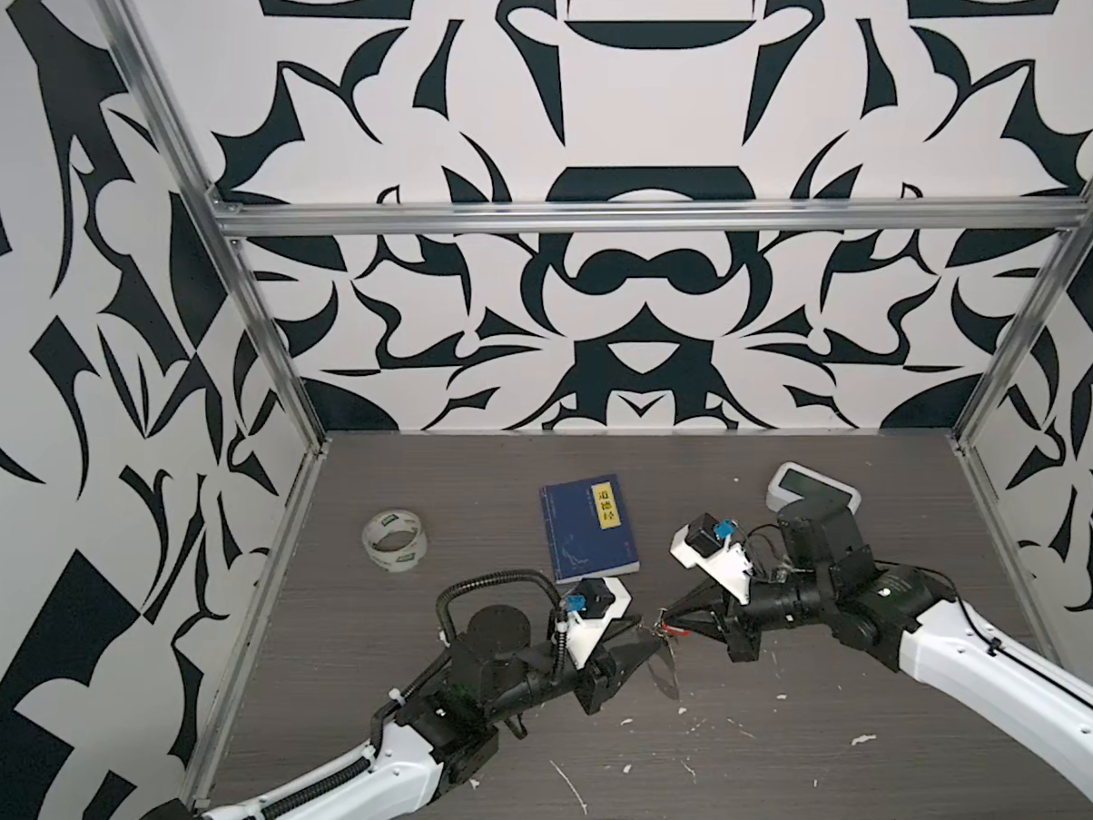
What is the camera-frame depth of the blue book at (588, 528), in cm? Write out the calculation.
Physical size ≈ 12.6 cm
Edge pixels: (548, 534), (627, 521)
Size in pixels = √((627 − 548)² + (534 − 521)²) = 80 px
Focal length ≈ 690 px
Depth = focal length × physical size / size in pixels = 690 × 12.6 / 80 = 108.7 cm
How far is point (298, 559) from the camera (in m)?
1.079
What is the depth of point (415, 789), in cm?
57.1
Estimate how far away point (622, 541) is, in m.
1.072
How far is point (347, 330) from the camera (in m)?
1.106
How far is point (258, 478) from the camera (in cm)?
109.5
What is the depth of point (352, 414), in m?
1.230
